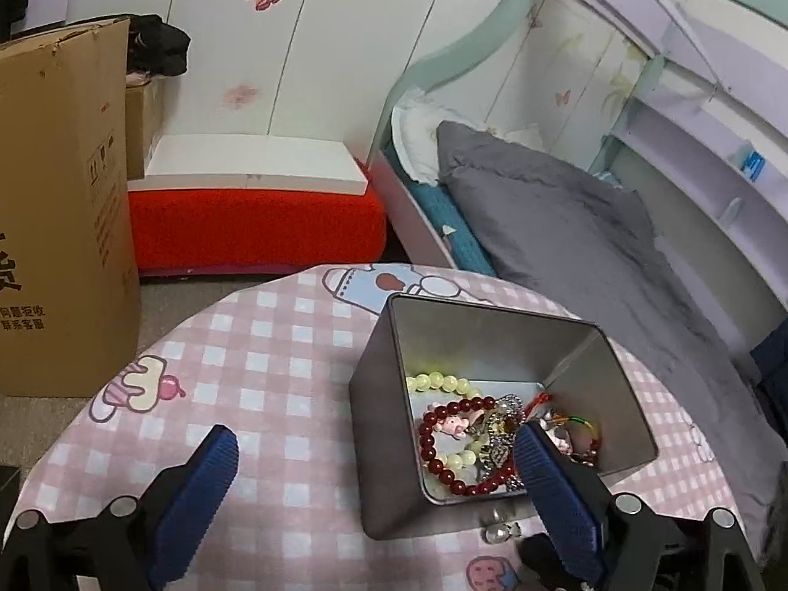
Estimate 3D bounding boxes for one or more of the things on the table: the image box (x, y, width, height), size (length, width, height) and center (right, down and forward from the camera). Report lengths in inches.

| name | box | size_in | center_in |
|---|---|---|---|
| gray metal box | [349, 294, 309, 246] | [6.0, 3.8, 2.6] | [2.3, 2.5, 7.1] |

